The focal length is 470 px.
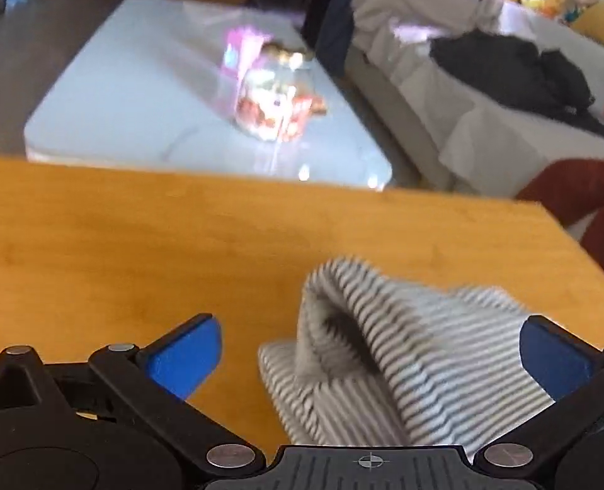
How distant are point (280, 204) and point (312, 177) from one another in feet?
1.001

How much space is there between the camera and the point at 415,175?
64.16 inches

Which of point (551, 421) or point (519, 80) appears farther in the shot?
point (519, 80)

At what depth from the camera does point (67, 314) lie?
244 millimetres

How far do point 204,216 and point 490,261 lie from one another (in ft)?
0.797

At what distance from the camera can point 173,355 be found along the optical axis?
111mm

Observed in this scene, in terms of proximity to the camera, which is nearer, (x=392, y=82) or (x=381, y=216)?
(x=381, y=216)

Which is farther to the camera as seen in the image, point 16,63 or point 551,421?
point 16,63

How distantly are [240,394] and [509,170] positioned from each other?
1.064m

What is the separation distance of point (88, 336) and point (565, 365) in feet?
0.748

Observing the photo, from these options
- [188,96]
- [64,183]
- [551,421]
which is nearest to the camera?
[551,421]

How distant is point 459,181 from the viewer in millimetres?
1357

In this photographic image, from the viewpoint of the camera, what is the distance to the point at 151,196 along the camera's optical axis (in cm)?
35.0

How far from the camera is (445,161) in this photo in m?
1.332

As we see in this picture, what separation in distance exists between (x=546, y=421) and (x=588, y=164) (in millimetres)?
1023

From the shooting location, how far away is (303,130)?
2.571 ft

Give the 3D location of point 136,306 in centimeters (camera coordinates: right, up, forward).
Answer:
(-9.7, -3.6, 26.4)

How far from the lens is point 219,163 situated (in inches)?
25.30

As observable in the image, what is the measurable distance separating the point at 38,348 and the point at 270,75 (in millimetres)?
573

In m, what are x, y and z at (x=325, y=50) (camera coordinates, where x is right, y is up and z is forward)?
(0.108, 1.023, 2.335)

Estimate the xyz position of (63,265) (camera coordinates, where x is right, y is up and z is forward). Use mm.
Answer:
(-152, -15, 272)

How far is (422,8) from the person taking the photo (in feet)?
6.715

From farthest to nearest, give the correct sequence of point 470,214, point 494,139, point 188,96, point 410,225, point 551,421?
point 494,139 → point 188,96 → point 470,214 → point 410,225 → point 551,421
